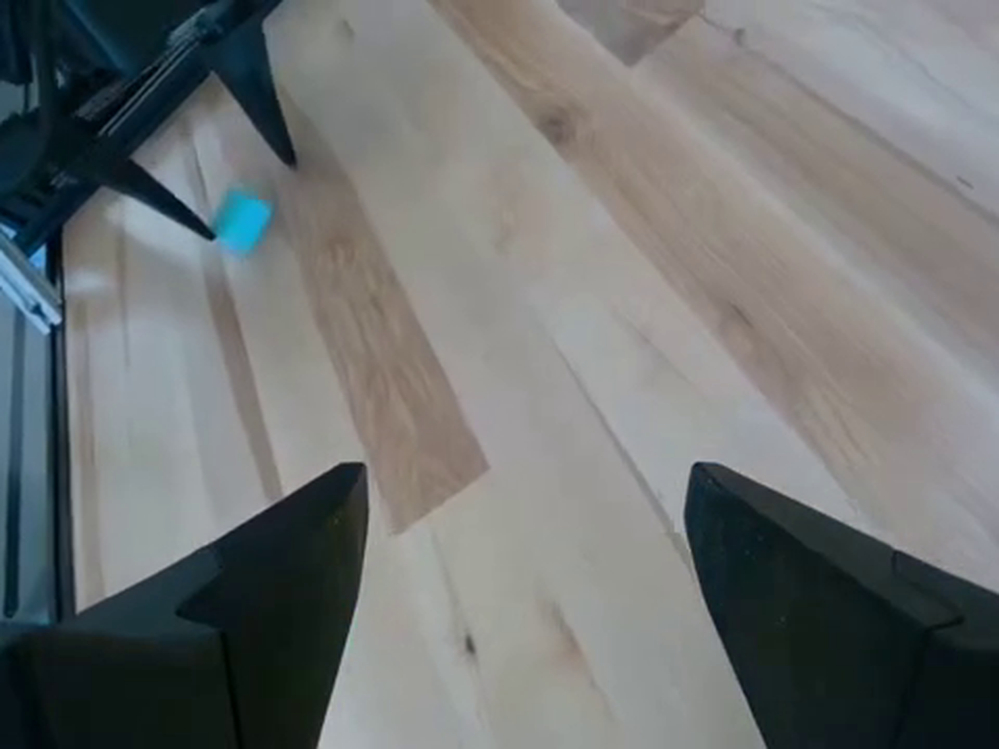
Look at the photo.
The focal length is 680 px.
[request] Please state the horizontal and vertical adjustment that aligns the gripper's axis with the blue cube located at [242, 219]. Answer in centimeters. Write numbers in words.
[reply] Fourteen centimetres left and one centimetre up.
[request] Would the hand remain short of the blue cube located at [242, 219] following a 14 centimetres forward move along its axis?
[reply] Yes.
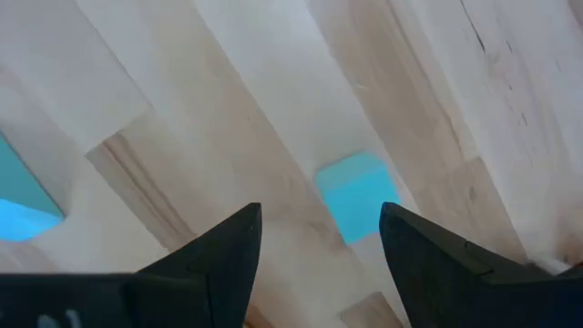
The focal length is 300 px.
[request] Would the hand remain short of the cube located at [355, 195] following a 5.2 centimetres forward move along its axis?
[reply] No.
